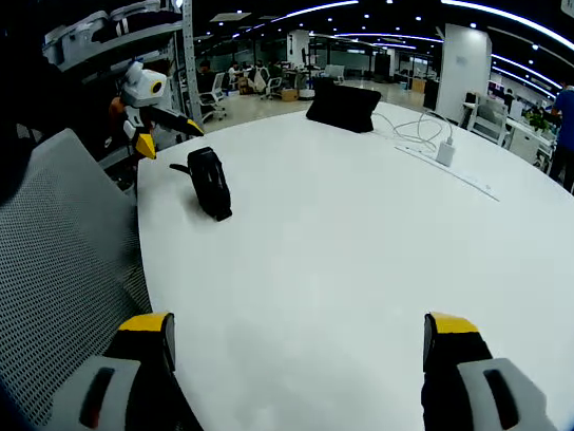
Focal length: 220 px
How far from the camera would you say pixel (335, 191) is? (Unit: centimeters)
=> 35.8 centimeters
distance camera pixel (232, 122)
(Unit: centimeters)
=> 304.3 centimeters
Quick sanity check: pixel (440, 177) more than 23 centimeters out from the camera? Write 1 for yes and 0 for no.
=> 1
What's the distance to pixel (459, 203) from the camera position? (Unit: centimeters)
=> 32.2 centimeters
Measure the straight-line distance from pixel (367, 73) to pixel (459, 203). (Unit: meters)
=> 6.136 meters
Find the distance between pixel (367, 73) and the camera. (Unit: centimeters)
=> 482.7 centimeters
